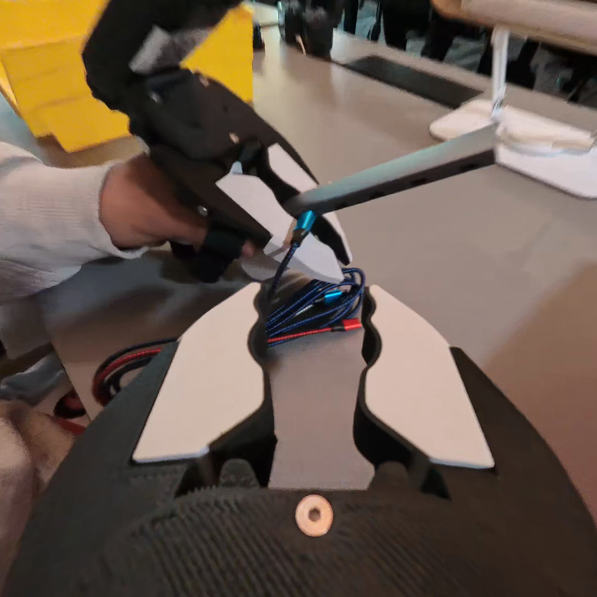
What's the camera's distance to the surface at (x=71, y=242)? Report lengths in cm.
20.7 cm
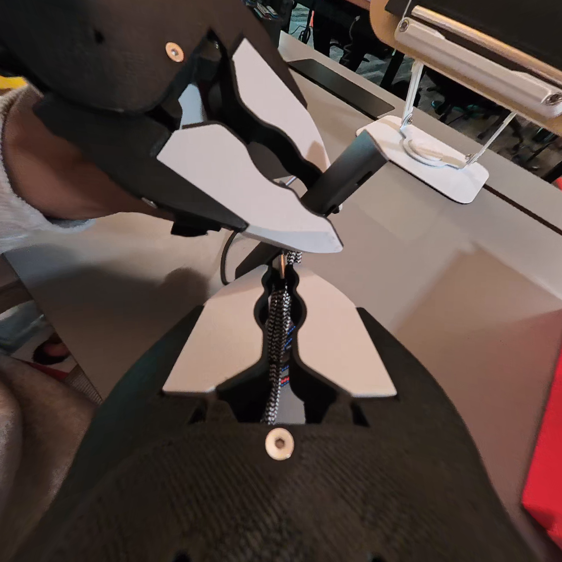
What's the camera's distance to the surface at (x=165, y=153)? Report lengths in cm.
8.6 cm
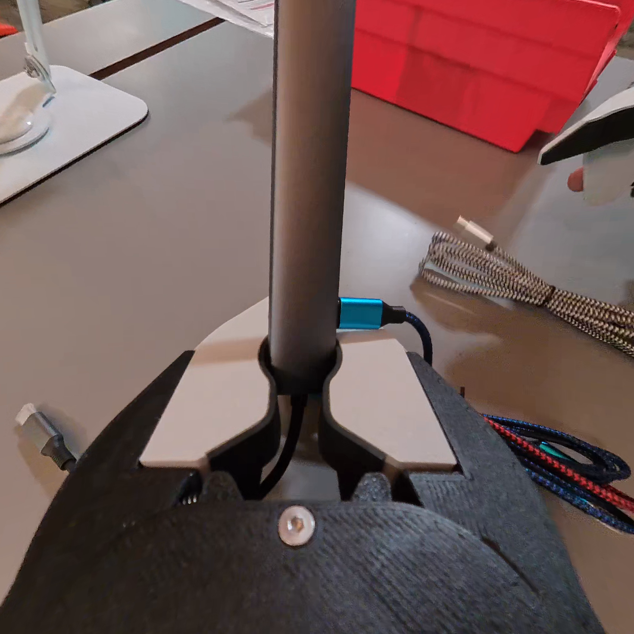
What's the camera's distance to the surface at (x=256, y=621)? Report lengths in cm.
3.9 cm
